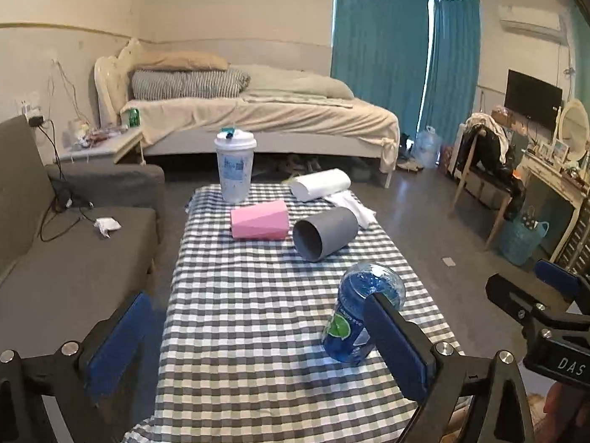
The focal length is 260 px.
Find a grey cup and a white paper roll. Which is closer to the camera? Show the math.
Grey cup: pixel (320, 234), depth ≈ 37.6 cm
White paper roll: pixel (318, 185), depth ≈ 57.7 cm
Comparison: 37.6 < 57.7
Closer: grey cup
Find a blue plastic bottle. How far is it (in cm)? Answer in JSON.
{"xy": [346, 343], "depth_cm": 23.7}
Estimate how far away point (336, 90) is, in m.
2.014
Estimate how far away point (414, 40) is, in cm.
247.6
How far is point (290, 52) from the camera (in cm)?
260.9
